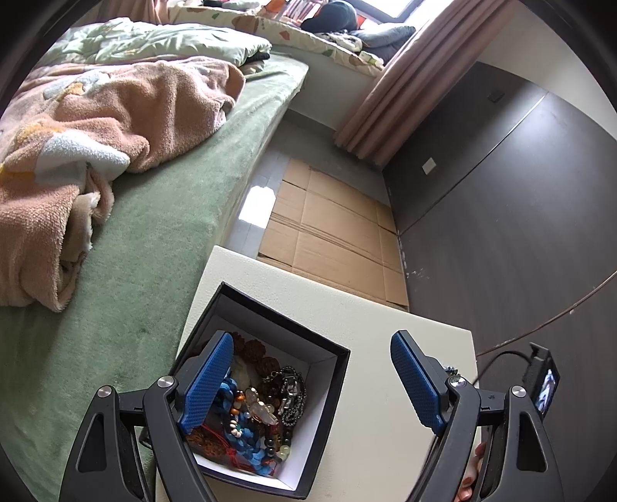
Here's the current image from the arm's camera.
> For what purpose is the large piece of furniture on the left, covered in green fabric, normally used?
It is normally used for sleeping or resting.
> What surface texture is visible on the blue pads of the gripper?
Fine parallel ridges
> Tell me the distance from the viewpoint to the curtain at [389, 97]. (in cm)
106.5
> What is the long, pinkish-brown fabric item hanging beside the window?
A curtain
